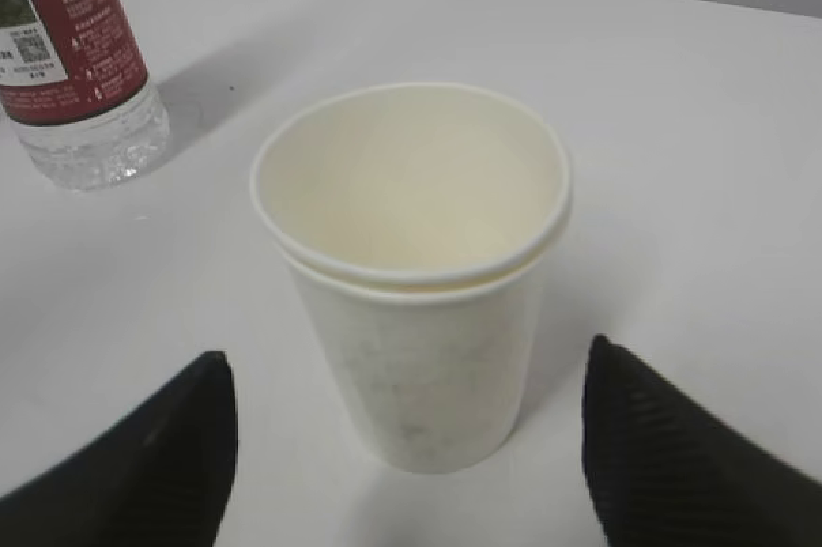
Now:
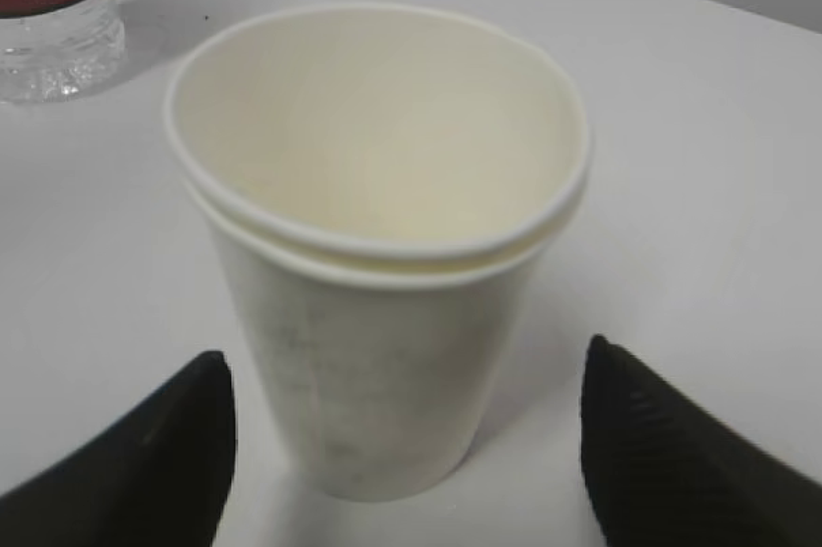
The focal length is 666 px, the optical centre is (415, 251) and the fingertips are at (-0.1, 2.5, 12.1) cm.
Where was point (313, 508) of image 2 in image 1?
[393, 484]
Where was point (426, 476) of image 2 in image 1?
[483, 447]
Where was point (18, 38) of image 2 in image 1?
[83, 137]
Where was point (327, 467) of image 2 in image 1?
[405, 448]
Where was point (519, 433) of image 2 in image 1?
[556, 402]
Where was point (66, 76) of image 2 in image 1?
[125, 161]
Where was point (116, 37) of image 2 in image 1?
[161, 120]
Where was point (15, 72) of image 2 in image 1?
[83, 165]
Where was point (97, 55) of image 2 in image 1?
[149, 138]
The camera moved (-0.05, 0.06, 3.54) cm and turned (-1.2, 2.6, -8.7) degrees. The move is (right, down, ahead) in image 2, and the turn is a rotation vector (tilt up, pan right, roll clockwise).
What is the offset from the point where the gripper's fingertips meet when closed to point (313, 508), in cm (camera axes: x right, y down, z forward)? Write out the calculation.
In image 1: (393, 484)
Lens distortion: small
Corrected for the turn = (393, 484) rotated by (1.2, -2.6, 8.7) degrees = (329, 461)
Shift in y = 461 - 508 = -47 px
Pixels from centre = 461 - 251 = 210 px
Depth = (focal length × move down - pixels from centre × move ahead) / shift = (666 × 0.06 - 210 × 3.54) / (-47) = (39.96 - 743.4) / (-47) = -703.44 / (-47) = 15.0 cm
Right of the camera = (x - centre x) × depth / focal length = (313 - 415) × 15.0 / 666 = -2.3 cm
Down from the camera = (y - centre y) × depth / focal length = (508 - 251) × 15.0 / 666 = 5.8 cm
Offset = (right, down, depth) - fingertips = (-2.3, 5.8, 15.0) - (-0.1, 2.5, 12.1) = (-2.2, 3.3, 2.9) cm
Between the fingers? no
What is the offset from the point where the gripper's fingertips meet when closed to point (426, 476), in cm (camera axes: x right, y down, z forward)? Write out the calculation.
In image 1: (483, 447)
Lens distortion: small
Corrected for the turn = (483, 447) rotated by (1.2, -2.6, 8.7) degrees = (423, 437)
Shift in y = 437 - 476 = -39 px
Pixels from centre = 437 - 251 = 186 px
Depth = (focal length × move down - pixels from centre × move ahead) / shift = (666 × 0.06 - 186 × 3.54) / (-39) = (39.96 - 658.44) / (-39) = -618.48 / (-39) = 15.9 cm
Right of the camera = (x - centre x) × depth / focal length = (426 - 415) × 15.9 / 666 = 0.3 cm
Down from the camera = (y - centre y) × depth / focal length = (476 - 251) × 15.9 / 666 = 5.4 cm
Offset = (right, down, depth) - fingertips = (0.3, 5.4, 15.9) - (-0.1, 2.5, 12.1) = (0.4, 2.9, 3.8) cm
Between the fingers? no
